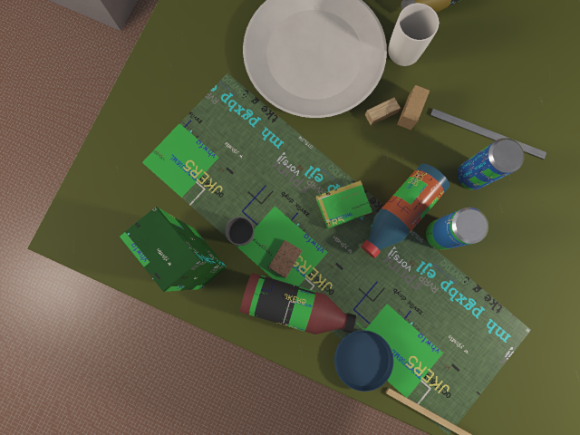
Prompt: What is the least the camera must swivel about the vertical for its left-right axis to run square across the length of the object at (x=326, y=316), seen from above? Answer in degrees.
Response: ~75 degrees

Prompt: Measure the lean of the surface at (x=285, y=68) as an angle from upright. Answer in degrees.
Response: ~90 degrees

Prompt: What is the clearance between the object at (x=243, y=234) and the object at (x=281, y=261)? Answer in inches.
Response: ~1.9 inches

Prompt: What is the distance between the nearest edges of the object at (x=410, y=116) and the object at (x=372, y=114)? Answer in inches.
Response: ~0.3 inches

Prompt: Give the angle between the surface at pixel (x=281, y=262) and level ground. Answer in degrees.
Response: ~0 degrees

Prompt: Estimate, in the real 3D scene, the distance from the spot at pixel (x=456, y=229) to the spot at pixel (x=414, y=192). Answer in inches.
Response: ~4.2 inches

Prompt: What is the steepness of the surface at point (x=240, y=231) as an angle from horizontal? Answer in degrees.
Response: ~0 degrees

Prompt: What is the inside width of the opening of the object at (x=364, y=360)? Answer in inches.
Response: ~3.7 inches

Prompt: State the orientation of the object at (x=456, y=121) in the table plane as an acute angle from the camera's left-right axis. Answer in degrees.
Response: ~22 degrees

